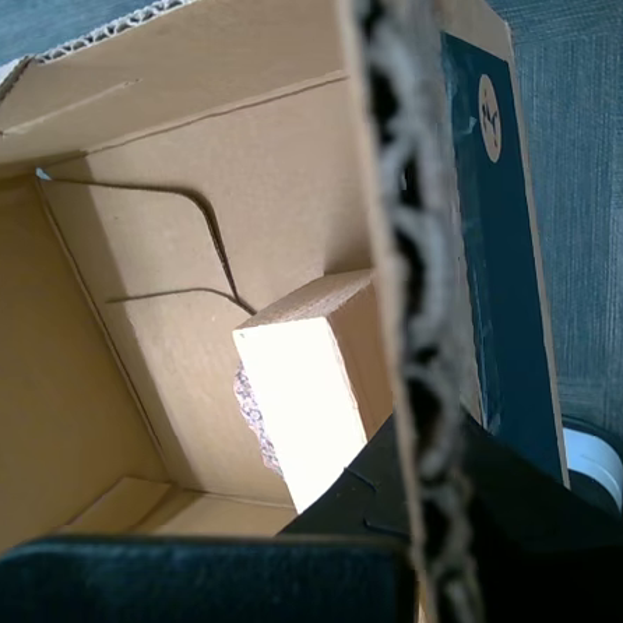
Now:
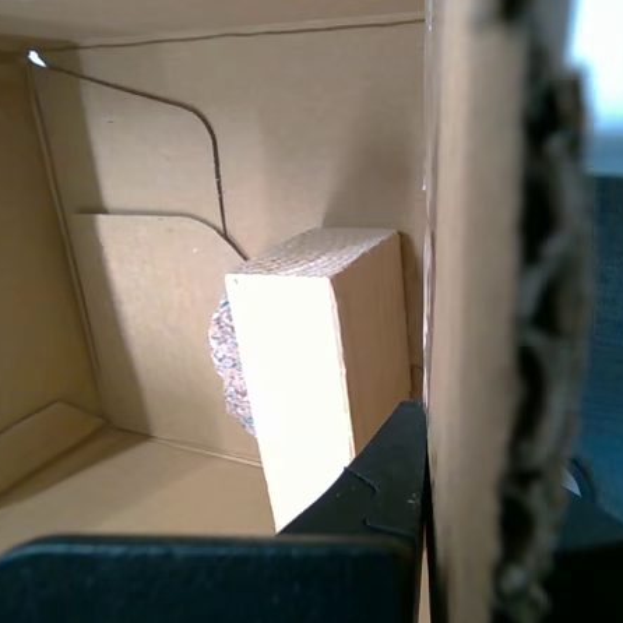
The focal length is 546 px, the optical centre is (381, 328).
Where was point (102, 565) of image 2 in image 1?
on the gripper
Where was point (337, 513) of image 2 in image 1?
on the gripper
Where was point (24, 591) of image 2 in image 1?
on the gripper
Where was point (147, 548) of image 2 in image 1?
on the gripper
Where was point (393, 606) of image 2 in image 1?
on the gripper
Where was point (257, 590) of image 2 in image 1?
on the gripper
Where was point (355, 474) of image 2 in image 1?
on the gripper
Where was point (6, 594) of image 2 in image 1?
on the gripper
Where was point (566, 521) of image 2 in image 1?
on the gripper
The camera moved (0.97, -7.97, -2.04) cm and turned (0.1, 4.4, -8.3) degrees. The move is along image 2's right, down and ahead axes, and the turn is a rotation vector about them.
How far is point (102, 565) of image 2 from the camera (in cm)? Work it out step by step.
Match in image 1: it moves with the camera, so can't triangulate
Depth by eye: about 3.5 cm
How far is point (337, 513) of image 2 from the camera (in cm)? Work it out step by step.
Match in image 1: it moves with the camera, so can't triangulate
Depth by eye: about 6.3 cm
